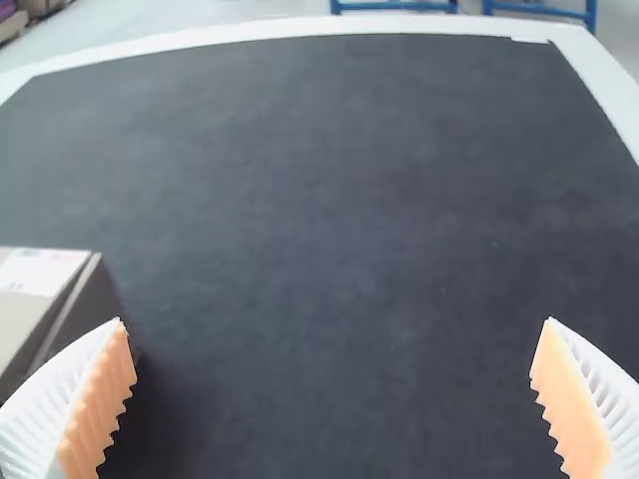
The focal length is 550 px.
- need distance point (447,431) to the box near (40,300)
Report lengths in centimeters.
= 24.8
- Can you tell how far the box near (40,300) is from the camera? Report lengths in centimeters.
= 27.2
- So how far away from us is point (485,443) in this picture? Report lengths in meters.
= 0.292
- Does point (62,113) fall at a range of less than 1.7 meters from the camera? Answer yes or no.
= yes
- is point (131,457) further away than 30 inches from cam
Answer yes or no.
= no
